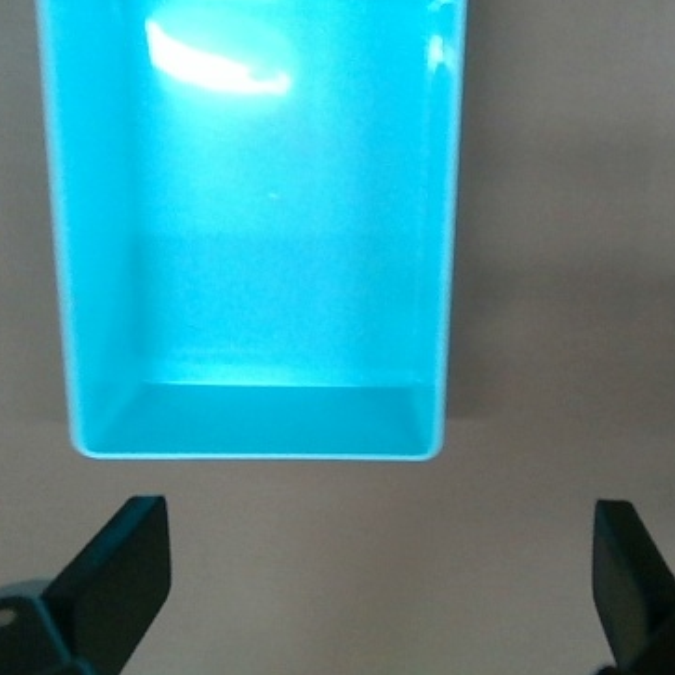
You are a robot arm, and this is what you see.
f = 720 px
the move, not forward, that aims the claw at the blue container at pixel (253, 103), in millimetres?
left: 116 / up: 150
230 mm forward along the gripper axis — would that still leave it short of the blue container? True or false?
True
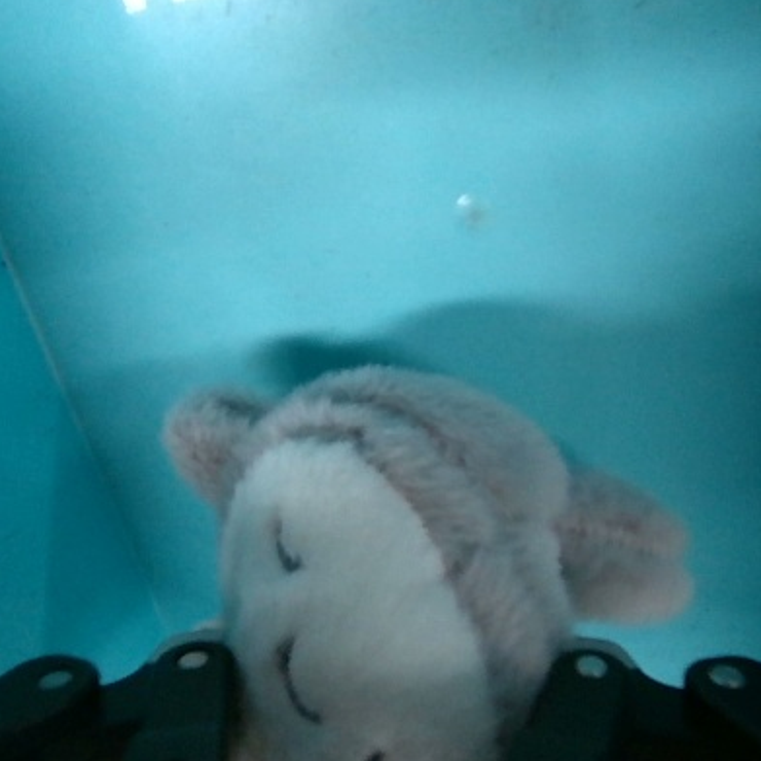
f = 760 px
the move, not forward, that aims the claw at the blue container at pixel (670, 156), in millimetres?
right: 57 / up: 100
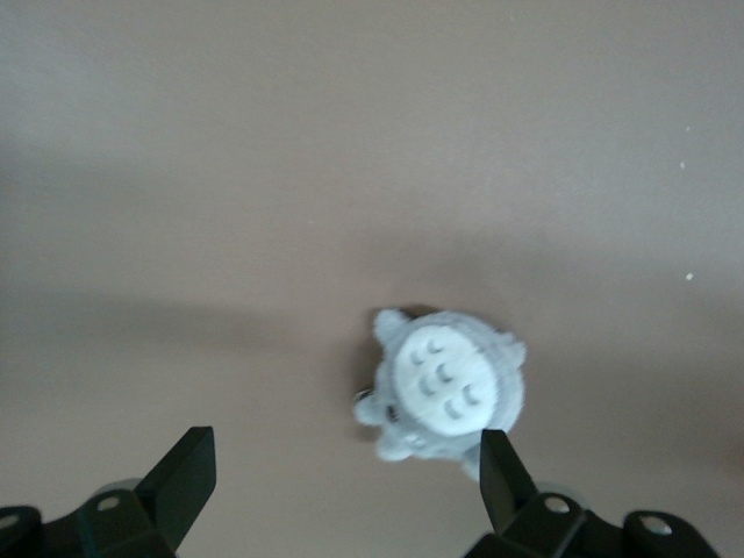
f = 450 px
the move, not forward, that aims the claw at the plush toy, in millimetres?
right: 51 / up: 1
